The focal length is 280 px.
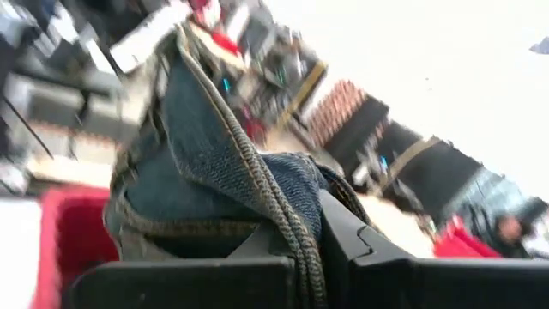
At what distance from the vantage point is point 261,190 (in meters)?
0.081

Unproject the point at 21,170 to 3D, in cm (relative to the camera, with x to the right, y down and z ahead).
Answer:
(-66.9, 3.9, 72.7)

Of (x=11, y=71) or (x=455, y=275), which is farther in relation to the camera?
(x=11, y=71)

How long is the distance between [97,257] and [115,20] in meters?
0.583

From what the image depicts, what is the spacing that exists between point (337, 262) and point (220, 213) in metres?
0.041

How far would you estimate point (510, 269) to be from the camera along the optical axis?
34 millimetres

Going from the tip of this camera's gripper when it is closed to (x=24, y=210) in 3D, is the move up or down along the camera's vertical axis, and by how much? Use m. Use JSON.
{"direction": "down", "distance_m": 0.118}

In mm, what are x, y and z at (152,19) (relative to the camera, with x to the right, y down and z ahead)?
(-135, -150, 304)

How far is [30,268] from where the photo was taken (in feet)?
1.896

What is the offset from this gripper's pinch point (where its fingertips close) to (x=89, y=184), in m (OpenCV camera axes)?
(-0.609, 0.076, 0.781)

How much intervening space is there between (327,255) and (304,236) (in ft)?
0.048

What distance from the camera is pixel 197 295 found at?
0.036 metres

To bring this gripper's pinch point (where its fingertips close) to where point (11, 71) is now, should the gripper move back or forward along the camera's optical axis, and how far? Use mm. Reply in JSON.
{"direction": "forward", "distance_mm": 380}

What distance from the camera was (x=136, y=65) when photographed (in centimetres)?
30.4

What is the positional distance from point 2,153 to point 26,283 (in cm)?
28.9

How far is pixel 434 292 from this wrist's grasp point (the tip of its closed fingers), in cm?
7.4

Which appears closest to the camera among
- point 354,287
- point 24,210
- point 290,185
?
point 354,287

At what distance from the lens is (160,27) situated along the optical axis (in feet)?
1.008

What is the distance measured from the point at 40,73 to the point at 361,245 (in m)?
0.649

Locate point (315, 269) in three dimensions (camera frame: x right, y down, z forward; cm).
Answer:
(1.0, 2.8, 6.8)

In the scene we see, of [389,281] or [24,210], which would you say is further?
[24,210]

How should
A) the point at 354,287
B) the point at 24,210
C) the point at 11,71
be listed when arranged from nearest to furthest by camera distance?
the point at 354,287
the point at 11,71
the point at 24,210

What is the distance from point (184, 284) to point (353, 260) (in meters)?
0.040

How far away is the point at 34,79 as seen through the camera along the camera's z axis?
51.0cm

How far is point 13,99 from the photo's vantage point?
0.527 m

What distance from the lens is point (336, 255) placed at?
0.074 m
